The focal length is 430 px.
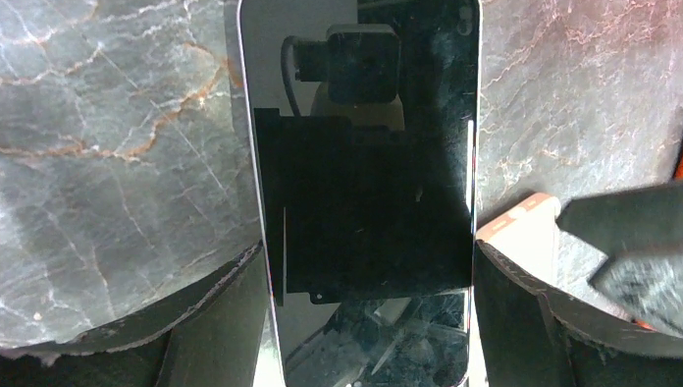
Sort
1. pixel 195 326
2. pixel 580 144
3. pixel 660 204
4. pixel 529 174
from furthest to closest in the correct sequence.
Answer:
1. pixel 580 144
2. pixel 529 174
3. pixel 660 204
4. pixel 195 326

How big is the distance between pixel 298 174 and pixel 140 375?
0.256 ft

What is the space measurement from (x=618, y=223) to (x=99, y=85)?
18.4 centimetres

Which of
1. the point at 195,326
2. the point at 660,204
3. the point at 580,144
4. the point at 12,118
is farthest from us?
the point at 580,144

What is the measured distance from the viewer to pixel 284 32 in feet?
0.409

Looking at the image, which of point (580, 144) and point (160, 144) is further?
point (580, 144)

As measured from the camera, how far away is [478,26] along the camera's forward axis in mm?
124

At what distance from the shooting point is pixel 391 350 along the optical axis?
0.492 ft

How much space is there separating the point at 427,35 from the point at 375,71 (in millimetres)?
18

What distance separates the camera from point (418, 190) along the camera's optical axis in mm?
136

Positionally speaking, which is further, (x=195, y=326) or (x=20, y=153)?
(x=20, y=153)

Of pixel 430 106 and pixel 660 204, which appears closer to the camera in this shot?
pixel 430 106

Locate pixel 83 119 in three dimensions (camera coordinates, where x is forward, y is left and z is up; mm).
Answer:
(115, 66, 19)

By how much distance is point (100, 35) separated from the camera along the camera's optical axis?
0.368 ft

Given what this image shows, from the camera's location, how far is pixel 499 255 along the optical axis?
0.404 ft

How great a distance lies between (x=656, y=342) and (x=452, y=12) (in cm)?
9.9

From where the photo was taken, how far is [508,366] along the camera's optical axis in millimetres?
102

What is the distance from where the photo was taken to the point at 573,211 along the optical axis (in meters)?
0.165

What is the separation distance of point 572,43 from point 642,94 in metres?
0.113

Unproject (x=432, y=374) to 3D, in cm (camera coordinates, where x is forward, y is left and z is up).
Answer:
(15.3, -3.4, -6.7)

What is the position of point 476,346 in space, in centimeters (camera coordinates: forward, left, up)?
(25.5, -8.4, -9.5)

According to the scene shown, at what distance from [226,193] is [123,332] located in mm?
70

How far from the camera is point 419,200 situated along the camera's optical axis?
5.38 inches
